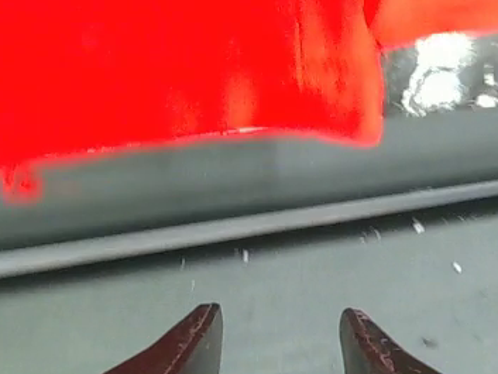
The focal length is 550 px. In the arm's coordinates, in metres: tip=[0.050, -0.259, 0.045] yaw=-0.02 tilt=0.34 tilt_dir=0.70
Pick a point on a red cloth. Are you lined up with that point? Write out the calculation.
Red cloth: at (74, 33)
Going straight down, the gripper lands at: (248, 238)
Error right in the image: about -0.041 m
Error up in the image: about 0.068 m
Image right, in the arm's axes = (cos(yaw), sin(yaw)) = (cos(-0.02), sin(-0.02)) = (1.000, -0.020)
Image up, in the arm's axes = (-sin(yaw), cos(yaw)) = (0.020, 1.000)
Move = error right * image right + error up * image up = -0.041 * (1.000, -0.020) + 0.068 * (0.020, 1.000) = (-0.040, 0.069) m
Target = tip + move = (0.050, -0.259) + (-0.040, 0.069) = (0.010, -0.190) m
Distance to move = sqrt((-0.040)^2 + 0.069^2) = 0.080 m
Lined up (within 0.02 m)? 0.080 >= 0.02, so no
